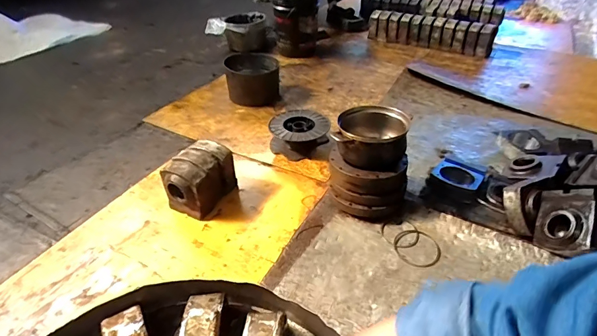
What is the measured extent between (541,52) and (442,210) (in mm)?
1767

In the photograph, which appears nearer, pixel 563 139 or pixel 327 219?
pixel 327 219

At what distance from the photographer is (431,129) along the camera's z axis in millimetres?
1647

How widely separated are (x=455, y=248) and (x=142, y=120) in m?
1.454

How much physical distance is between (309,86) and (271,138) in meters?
0.524

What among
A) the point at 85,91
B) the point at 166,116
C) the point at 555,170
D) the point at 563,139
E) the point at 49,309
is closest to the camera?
the point at 49,309

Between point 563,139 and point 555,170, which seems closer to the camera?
point 555,170

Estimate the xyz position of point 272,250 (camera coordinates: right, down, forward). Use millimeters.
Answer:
(-82, 257, 1187)

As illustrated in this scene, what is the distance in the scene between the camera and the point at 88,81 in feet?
7.512

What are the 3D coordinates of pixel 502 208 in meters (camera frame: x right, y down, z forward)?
(0.657, 0.129, 1.224)

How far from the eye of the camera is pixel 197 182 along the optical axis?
1.222m

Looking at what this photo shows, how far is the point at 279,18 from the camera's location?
2272 millimetres

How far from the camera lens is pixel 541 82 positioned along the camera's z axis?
2.037m

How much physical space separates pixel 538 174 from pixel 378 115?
605 mm

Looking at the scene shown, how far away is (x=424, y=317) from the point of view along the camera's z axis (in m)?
0.353

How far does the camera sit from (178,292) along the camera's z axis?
0.643 meters

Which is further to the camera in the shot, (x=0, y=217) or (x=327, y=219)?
(x=0, y=217)

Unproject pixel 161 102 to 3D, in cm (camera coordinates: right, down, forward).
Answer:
(-74.7, -35.5, 206.9)

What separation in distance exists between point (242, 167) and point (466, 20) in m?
1.928

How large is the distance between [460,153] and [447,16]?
1.380 m

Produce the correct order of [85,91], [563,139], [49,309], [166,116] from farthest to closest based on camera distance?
[85,91], [166,116], [563,139], [49,309]

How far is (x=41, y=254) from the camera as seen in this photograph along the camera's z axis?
3.986 ft

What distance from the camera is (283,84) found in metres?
2.032
